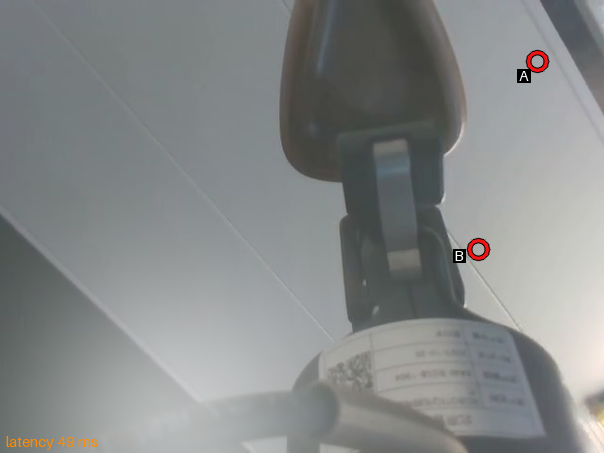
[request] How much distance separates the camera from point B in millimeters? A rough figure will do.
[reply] around 1085 mm
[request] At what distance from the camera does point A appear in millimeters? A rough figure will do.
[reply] around 903 mm
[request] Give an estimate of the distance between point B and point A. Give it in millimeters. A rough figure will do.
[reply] around 350 mm
